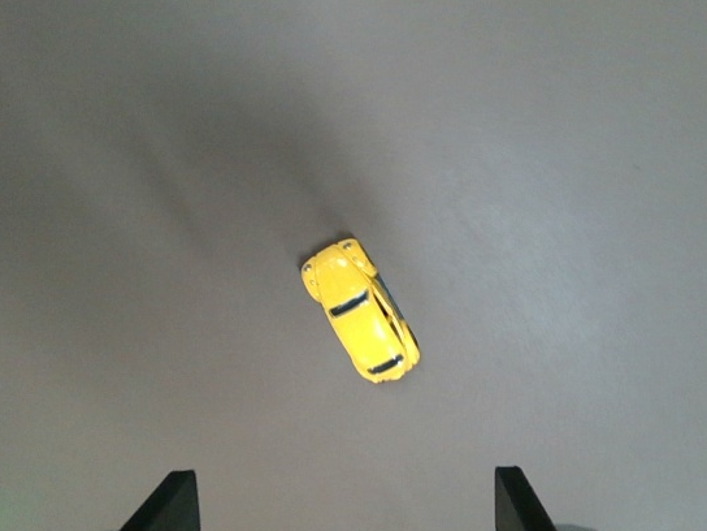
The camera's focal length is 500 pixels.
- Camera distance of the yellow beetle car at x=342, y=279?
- 32.5 centimeters
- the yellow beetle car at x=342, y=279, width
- 4.3 centimeters
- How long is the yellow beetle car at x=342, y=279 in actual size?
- 9.8 centimeters
